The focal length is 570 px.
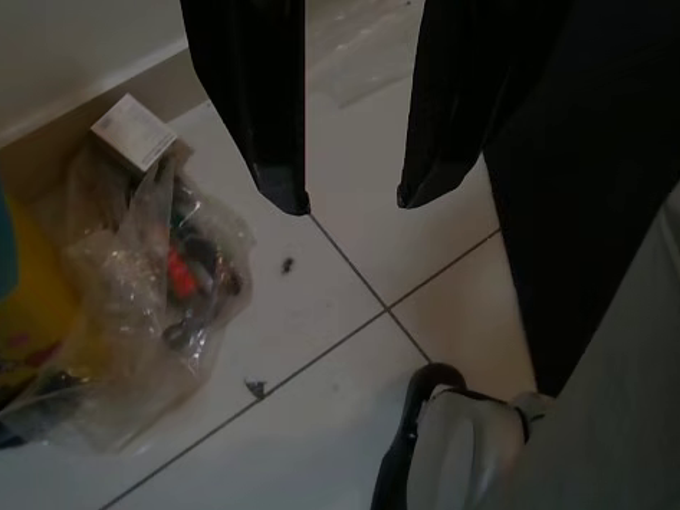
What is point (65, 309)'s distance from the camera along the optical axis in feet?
1.53

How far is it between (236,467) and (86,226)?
279mm

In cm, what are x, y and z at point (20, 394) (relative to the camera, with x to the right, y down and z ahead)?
(-28.3, 12.4, 48.3)

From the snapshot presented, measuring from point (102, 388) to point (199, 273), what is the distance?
15.2 cm

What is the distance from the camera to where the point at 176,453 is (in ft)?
1.82

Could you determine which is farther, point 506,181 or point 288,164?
point 506,181

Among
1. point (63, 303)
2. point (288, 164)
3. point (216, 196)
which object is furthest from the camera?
point (216, 196)

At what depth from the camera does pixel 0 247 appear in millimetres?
349

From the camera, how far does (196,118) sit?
71.8cm

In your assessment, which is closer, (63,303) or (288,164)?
(288,164)

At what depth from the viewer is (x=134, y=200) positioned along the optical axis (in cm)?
57.3

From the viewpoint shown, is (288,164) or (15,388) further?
(15,388)

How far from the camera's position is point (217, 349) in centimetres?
60.2

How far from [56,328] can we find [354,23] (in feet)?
1.80

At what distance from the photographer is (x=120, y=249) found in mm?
511

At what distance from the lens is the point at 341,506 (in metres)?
0.55

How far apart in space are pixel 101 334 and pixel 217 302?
0.13 m

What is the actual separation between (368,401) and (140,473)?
0.24 metres

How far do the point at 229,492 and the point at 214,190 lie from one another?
341 mm

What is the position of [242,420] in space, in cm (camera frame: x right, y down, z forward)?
(-10.0, 17.0, 57.5)

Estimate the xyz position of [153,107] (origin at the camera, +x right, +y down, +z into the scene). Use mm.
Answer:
(-225, -178, 675)

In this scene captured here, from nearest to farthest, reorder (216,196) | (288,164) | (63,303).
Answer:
(288,164)
(63,303)
(216,196)

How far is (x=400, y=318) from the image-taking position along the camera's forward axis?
635mm
